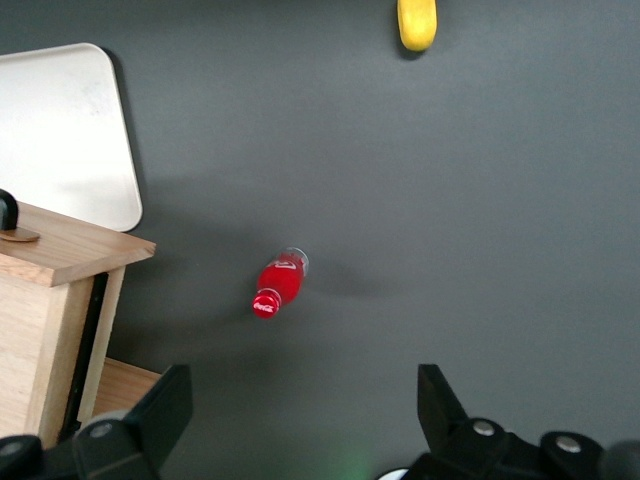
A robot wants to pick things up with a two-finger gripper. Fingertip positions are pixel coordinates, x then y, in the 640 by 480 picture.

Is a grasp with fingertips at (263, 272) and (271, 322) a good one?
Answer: Yes

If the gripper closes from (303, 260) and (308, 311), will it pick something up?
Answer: No

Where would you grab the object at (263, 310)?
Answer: [[250, 286], [289, 307]]

